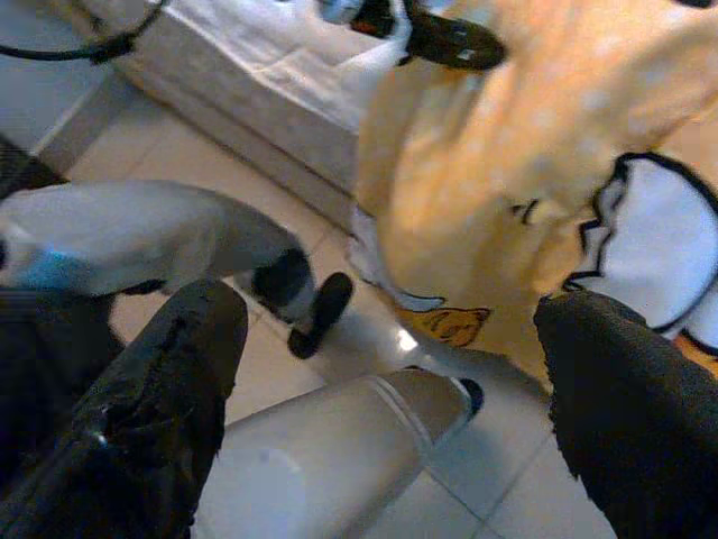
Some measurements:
floor visible	yes
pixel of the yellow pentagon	can't see any yellow pentagon
